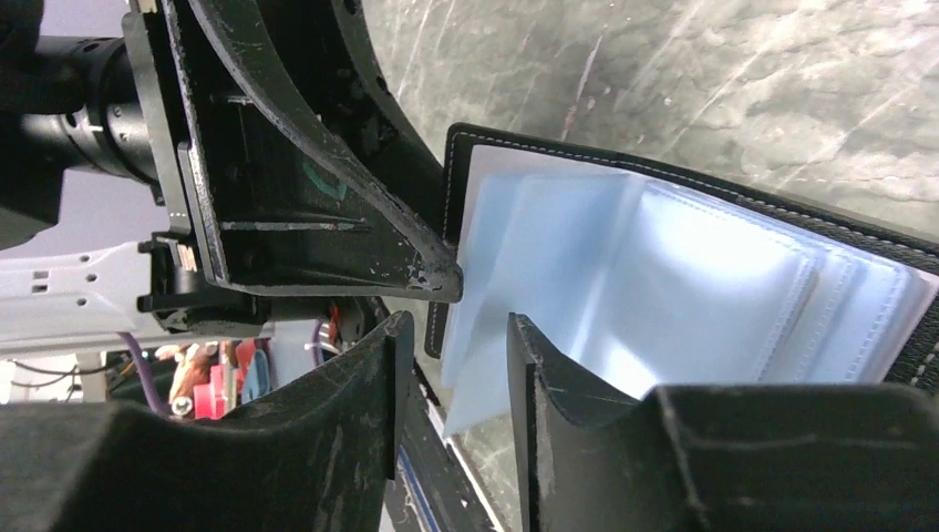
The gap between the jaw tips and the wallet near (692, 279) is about 6.9 cm.
